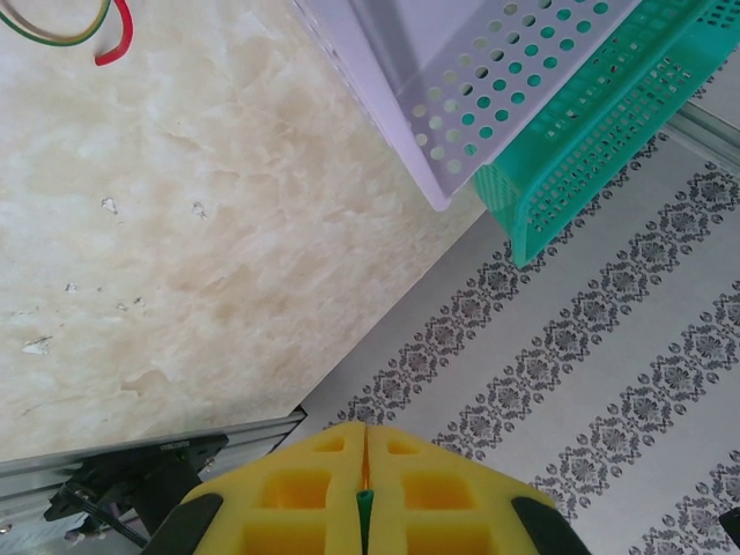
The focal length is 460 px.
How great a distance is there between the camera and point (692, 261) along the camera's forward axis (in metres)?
0.64

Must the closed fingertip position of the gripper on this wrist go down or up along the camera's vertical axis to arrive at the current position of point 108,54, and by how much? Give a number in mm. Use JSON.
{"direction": "up", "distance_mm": 120}

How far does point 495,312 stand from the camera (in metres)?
0.70

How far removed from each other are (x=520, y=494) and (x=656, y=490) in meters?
0.69

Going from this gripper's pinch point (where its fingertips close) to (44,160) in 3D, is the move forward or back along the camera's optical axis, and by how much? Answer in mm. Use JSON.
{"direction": "forward", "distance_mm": 89}

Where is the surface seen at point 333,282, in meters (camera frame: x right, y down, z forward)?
(-0.029, 0.001, 0.460)

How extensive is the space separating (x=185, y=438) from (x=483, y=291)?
0.47 metres

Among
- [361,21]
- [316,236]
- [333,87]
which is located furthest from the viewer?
[316,236]

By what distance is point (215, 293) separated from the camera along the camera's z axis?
1.085ft

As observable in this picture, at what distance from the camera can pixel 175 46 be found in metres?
0.19

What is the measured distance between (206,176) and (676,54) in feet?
1.87

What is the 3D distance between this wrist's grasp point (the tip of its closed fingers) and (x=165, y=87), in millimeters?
179

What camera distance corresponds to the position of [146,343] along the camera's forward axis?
31.5cm

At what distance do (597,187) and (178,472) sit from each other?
0.55m

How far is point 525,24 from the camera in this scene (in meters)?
0.30

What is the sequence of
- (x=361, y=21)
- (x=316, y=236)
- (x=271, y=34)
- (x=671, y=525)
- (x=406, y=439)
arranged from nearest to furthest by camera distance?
(x=406, y=439) < (x=271, y=34) < (x=361, y=21) < (x=316, y=236) < (x=671, y=525)

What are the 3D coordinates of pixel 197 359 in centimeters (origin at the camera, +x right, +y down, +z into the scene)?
(-13.8, 6.5, 37.8)

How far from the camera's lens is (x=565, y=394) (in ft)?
2.13

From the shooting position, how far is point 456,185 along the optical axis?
0.29 metres

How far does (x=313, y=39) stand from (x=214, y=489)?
228 mm

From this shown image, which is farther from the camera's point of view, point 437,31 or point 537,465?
point 537,465

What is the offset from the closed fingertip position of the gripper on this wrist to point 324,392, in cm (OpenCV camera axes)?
(-6.4, 14.9, 65.9)

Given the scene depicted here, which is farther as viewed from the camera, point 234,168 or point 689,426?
point 689,426

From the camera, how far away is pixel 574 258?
0.69 metres

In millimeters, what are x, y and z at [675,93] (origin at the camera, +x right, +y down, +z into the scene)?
(367, -220, 526)

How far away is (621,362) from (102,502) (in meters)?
0.65

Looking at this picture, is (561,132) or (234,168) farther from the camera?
(561,132)
